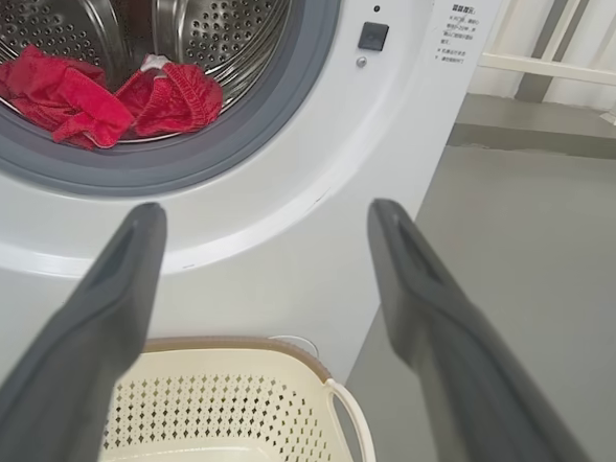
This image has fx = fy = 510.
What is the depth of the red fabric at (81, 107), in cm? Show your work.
True span ~ 11.5 cm
Opposite edges: (17, 57), (119, 137)
Apparent span = sqrt((119 - 17)**2 + (137 - 57)**2) = 130 px
Distance = focal length * true span / apparent span = 510 * 11.5 / 130 = 45.1 cm
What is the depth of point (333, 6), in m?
0.388
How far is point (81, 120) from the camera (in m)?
0.460
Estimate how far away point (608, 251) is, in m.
1.117
